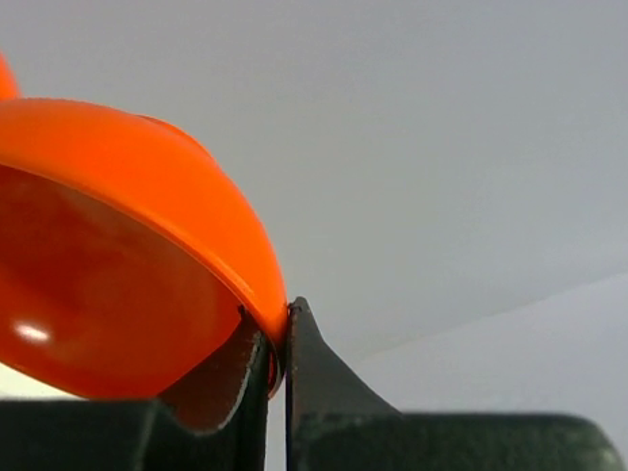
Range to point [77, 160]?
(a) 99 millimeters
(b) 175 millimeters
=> (a) 99 millimeters
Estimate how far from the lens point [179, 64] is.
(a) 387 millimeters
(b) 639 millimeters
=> (a) 387 millimeters
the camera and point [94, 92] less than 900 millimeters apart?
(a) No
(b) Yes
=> (b) Yes
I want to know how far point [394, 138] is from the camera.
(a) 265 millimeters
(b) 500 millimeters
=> (b) 500 millimeters
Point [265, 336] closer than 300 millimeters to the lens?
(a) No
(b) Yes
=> (b) Yes
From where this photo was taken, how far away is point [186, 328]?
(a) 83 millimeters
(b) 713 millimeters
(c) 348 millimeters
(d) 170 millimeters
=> (d) 170 millimeters
